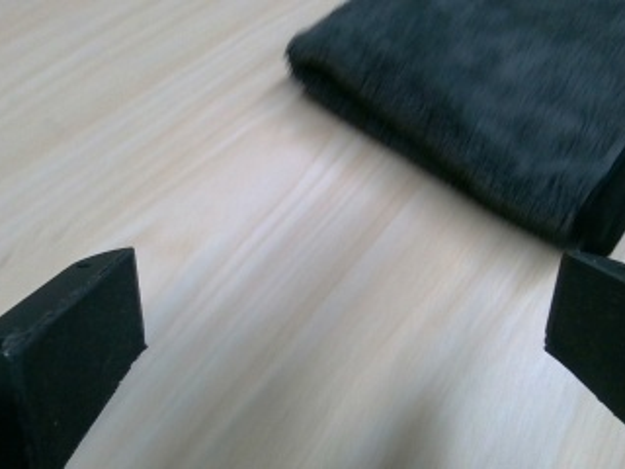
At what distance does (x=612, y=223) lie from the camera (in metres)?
0.157

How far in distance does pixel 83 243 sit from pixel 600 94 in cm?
22.1

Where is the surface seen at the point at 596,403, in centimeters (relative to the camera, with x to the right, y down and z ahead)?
(8.8, 5.3, 13.2)

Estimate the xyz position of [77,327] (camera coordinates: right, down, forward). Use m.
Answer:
(-0.037, 0.015, 0.065)

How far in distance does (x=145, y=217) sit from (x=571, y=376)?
158 mm

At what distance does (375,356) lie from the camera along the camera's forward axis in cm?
13.7

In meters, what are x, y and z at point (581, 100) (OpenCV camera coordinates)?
(0.115, -0.057, 0.181)

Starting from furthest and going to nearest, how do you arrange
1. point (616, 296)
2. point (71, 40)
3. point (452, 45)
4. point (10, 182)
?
point (71, 40) > point (452, 45) > point (10, 182) > point (616, 296)

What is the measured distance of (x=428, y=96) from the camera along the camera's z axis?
172 mm

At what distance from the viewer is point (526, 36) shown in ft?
0.669

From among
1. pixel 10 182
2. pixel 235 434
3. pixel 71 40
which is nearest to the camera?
pixel 235 434

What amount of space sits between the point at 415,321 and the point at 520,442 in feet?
0.150

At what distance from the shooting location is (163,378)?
131 mm

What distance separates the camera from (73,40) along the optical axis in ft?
0.705

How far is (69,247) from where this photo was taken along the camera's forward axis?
0.503ft

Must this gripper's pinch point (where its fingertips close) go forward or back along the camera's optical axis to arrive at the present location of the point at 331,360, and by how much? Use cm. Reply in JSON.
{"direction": "forward", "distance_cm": 2.3}

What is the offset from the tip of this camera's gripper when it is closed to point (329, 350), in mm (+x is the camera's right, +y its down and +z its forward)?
(-3, 31, 25)

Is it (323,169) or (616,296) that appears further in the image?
(323,169)

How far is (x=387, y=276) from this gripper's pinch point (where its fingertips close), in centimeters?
4.5

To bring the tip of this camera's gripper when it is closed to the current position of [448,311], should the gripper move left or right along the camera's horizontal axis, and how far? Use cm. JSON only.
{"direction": "right", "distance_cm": 3.8}

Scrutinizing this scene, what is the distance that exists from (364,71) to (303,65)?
30mm

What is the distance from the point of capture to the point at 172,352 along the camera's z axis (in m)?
0.136

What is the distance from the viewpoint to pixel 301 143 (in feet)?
0.602

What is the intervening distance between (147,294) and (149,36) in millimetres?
147

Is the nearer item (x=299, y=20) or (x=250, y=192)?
(x=250, y=192)

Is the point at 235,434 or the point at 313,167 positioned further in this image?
the point at 313,167

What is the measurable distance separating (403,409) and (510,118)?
0.122 m
